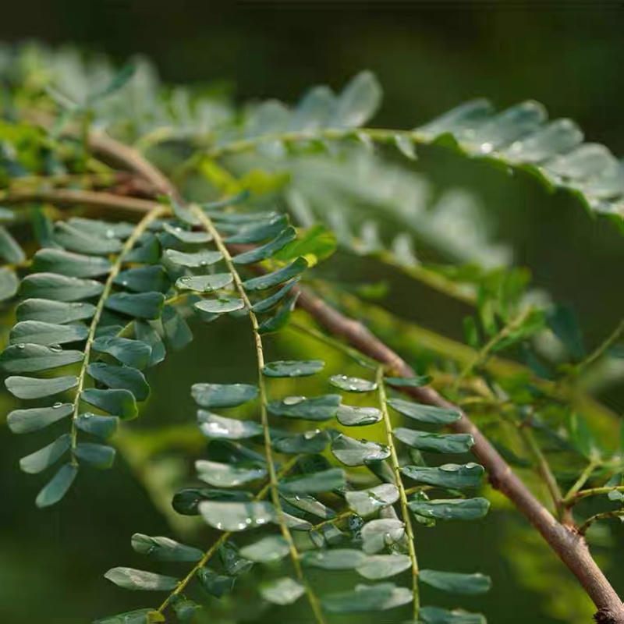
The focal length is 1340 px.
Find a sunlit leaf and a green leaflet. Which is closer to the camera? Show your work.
Sunlit leaf: at (452, 508), depth: about 34.4 cm
Green leaflet: at (367, 598), depth: about 30.7 cm
Depths: 30.7 < 34.4
Closer to the camera: green leaflet
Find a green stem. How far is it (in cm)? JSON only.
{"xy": [400, 490], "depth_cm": 34.7}
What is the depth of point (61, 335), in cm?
36.9
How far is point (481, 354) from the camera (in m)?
0.44
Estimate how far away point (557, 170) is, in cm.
46.3
